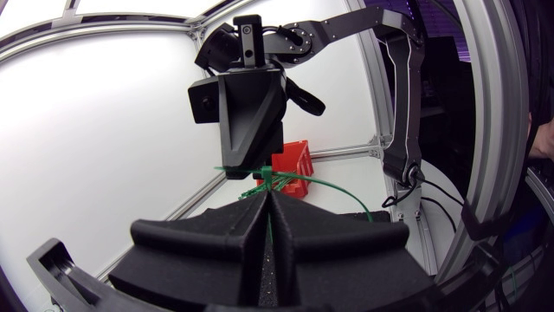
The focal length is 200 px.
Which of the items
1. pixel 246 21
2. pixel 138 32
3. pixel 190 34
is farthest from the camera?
pixel 190 34

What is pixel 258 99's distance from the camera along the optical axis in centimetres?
14.4

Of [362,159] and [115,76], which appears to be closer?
[115,76]

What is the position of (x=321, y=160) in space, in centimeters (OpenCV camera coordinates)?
(22.5, 8.3, 81.5)

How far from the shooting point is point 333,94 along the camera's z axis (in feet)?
2.383

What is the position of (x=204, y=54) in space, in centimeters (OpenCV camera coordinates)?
(-8.1, -11.0, 22.2)

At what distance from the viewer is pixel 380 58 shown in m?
0.564

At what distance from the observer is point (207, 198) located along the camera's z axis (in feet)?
2.538

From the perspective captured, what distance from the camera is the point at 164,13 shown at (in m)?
0.582

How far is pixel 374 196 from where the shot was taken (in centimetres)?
47.9

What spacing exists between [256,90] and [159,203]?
26.44 inches

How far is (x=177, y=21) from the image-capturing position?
0.720 metres

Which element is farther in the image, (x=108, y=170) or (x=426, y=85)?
(x=426, y=85)

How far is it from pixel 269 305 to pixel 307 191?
0.410 m

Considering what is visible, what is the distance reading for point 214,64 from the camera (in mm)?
229

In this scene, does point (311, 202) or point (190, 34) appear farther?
point (190, 34)

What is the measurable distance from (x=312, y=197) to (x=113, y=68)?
0.803 metres

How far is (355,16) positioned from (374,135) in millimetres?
573

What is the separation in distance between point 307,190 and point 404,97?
443 millimetres

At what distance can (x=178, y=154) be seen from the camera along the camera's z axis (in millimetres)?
736

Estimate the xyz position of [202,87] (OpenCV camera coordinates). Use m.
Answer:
(-0.067, -0.054, 0.186)

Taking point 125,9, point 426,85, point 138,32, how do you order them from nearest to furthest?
point 125,9
point 138,32
point 426,85

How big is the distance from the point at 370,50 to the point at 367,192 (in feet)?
1.559
